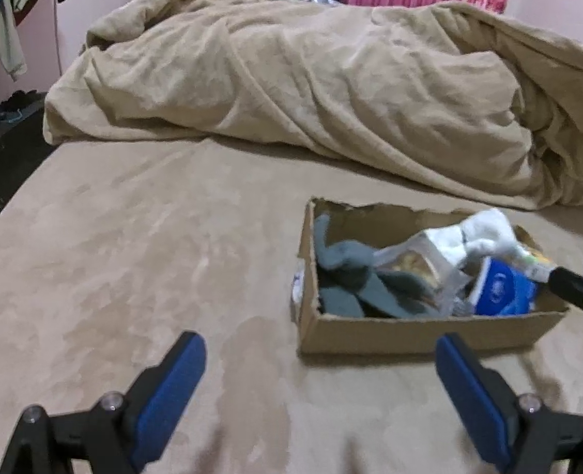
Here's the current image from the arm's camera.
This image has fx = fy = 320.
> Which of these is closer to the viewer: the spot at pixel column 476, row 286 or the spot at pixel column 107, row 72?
Comparing how far the spot at pixel column 476, row 286 and the spot at pixel column 107, row 72 are from the camera, the nearer is the spot at pixel column 476, row 286.
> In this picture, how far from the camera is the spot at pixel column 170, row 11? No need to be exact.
The estimated depth of the spot at pixel column 170, row 11 from the camera is 48 cm.
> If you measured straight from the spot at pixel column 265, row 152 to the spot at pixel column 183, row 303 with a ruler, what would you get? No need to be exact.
In the real scene, the spot at pixel column 265, row 152 and the spot at pixel column 183, row 303 are separated by 27 cm, point to point.
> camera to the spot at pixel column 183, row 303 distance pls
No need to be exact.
From the viewpoint of this photo, the spot at pixel column 183, row 303 is 27 cm away.
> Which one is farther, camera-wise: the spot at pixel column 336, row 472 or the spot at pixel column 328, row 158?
As for the spot at pixel column 336, row 472 and the spot at pixel column 328, row 158, the farther away is the spot at pixel column 328, row 158.
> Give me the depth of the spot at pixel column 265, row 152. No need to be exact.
The scene depth at the spot at pixel column 265, row 152 is 46 cm.
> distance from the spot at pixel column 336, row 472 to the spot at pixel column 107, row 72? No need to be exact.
The estimated distance from the spot at pixel column 107, row 72 to the spot at pixel column 336, row 472 is 61 cm.
